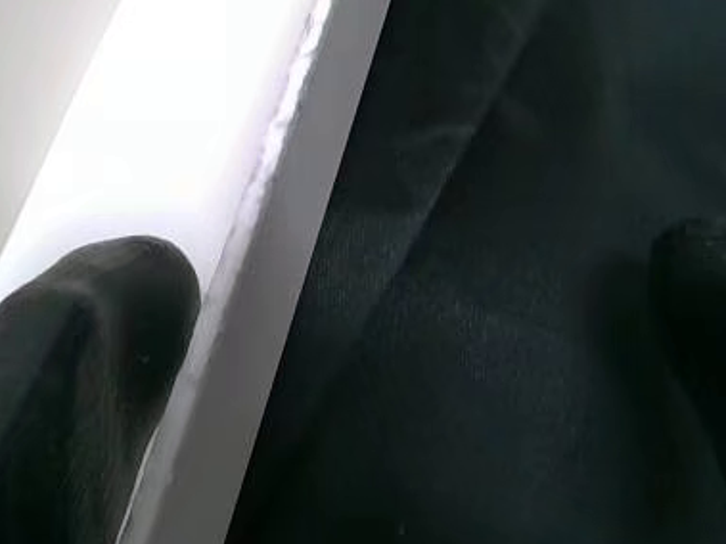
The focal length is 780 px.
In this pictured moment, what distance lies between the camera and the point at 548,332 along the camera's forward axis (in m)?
0.113

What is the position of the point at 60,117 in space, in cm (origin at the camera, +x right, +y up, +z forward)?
(-5.6, 2.9, 14.1)

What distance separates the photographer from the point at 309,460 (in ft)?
0.357

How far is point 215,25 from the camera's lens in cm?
14.3

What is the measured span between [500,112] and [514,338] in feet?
0.132

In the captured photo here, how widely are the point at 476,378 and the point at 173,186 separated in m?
0.058

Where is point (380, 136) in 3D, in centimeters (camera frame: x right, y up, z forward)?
(0.3, 2.3, 13.0)

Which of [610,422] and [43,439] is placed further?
[610,422]

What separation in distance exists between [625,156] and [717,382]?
0.049 meters

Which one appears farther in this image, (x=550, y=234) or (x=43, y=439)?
(x=550, y=234)

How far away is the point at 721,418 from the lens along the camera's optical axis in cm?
8.6

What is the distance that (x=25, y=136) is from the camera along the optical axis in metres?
0.133

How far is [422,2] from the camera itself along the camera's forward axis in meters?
0.142

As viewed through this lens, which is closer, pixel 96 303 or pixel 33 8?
pixel 96 303

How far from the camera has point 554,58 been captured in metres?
0.134

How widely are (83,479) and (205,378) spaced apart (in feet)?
0.051

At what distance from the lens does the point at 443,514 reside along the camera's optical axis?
105 millimetres

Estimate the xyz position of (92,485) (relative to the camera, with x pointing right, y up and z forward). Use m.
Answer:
(-0.025, -0.019, 0.072)

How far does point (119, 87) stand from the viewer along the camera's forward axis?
0.470 ft

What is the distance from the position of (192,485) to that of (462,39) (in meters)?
0.091

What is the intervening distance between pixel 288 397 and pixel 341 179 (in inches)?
1.45
